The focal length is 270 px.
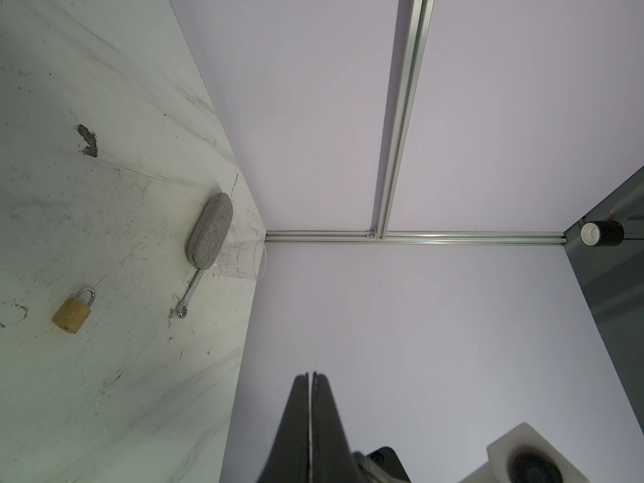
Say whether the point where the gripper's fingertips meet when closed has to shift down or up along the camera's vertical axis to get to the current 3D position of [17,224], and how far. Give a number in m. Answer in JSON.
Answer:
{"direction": "up", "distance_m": 0.063}

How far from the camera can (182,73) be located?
44.2 centimetres

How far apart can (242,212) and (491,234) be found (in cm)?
76.9

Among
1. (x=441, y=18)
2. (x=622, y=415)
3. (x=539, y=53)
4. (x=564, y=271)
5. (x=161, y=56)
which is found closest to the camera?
(x=161, y=56)

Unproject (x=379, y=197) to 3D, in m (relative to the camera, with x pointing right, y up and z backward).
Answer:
(0.162, 0.118, -0.783)

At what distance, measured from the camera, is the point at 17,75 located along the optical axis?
0.219 meters

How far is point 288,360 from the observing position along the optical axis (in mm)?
778

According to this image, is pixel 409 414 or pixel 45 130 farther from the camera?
pixel 409 414

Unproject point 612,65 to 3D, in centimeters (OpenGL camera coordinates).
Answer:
(48.9, 27.7, -47.2)

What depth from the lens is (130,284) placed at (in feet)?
1.129

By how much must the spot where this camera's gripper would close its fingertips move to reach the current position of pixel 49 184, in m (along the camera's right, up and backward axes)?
(-0.251, 0.100, -0.151)

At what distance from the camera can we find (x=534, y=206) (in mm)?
776

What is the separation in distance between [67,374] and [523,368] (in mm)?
925

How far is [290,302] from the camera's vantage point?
0.854 metres

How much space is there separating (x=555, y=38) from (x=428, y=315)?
0.627 metres

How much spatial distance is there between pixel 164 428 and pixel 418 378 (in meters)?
0.599

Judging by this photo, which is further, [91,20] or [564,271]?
[564,271]

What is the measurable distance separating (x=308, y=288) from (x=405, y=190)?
403 millimetres

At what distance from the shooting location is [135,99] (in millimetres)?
344

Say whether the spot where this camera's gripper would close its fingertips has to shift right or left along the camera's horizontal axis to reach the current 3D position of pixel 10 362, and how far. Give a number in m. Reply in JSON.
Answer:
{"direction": "left", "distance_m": 0.256}

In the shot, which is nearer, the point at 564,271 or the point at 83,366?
the point at 83,366

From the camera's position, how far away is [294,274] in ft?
2.945

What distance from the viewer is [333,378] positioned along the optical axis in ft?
2.464

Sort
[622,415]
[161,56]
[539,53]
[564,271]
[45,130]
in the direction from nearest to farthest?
[45,130] → [161,56] → [539,53] → [622,415] → [564,271]

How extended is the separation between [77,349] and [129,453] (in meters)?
0.167

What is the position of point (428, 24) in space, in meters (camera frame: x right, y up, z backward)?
(0.162, 0.312, -0.420)

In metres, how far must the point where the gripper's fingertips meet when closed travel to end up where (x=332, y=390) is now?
0.721
